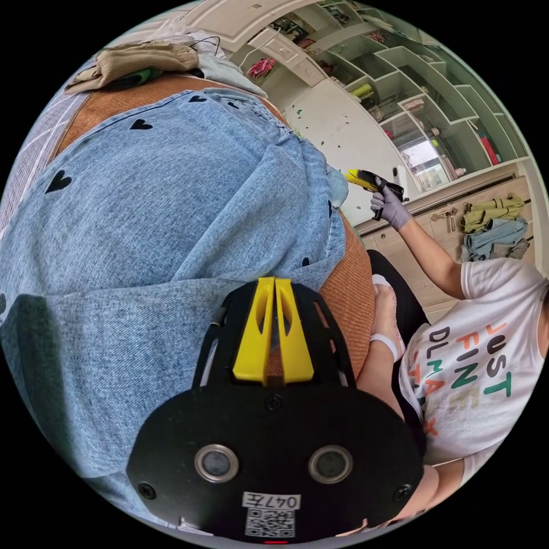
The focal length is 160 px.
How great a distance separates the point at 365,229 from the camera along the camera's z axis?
2.539m

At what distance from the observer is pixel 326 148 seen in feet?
7.721

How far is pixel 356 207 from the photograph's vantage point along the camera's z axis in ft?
8.096

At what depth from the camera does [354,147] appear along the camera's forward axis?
2.075 meters
